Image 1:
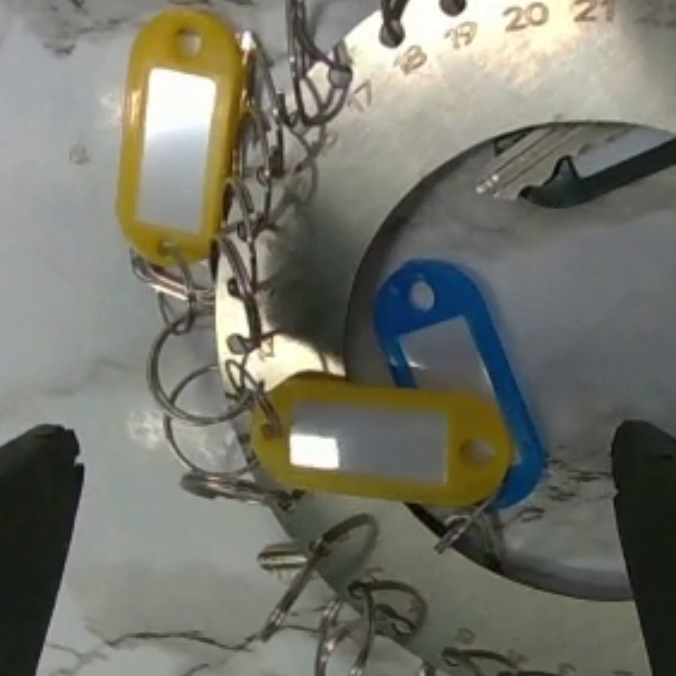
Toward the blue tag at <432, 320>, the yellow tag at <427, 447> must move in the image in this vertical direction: up.
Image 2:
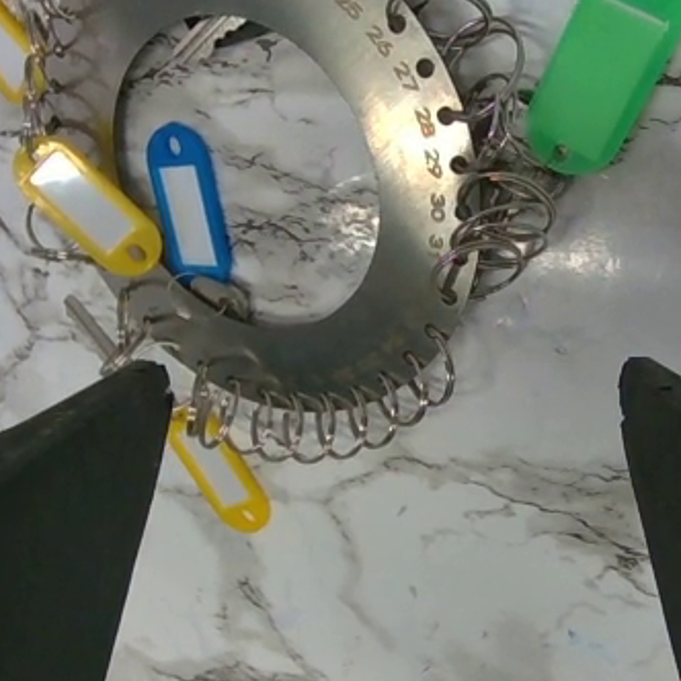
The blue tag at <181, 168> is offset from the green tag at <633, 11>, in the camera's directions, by 11 centimeters to the left, 2 centimeters down and 6 centimeters forward.
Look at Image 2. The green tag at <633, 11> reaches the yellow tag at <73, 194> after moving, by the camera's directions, 14 centimeters to the left, 3 centimeters down and 6 centimeters forward.
